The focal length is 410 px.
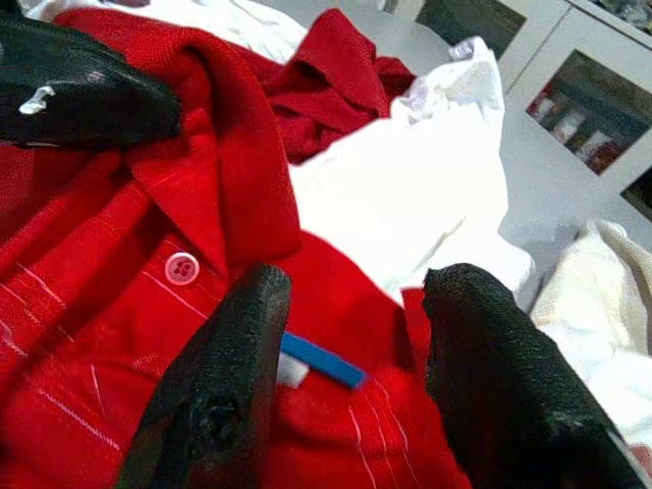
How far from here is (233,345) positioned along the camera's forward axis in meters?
0.069

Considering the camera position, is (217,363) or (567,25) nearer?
(217,363)

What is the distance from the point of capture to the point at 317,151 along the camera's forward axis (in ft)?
0.987

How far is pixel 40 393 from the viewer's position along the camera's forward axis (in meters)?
0.108

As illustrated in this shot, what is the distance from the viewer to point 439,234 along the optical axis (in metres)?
0.311

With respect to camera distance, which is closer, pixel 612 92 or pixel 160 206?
pixel 160 206

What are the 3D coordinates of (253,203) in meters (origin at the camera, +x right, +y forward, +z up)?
(-0.028, 0.159, 0.014)

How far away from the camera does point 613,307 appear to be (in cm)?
31.4

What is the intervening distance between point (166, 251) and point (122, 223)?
0.018m

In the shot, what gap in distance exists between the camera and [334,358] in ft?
0.462

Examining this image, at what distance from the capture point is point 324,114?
306 mm

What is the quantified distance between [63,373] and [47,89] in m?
0.076

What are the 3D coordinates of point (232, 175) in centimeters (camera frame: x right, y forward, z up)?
(-3.5, 15.6, 2.4)

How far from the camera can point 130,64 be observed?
0.410 feet

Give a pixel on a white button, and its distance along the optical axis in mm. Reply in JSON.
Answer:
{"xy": [181, 267], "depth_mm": 145}

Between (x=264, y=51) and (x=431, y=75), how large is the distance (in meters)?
0.191

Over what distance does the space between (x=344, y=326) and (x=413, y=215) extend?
0.524 feet

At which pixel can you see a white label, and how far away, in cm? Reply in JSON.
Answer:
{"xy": [292, 371], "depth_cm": 13.5}

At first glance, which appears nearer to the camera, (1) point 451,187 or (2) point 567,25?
(1) point 451,187
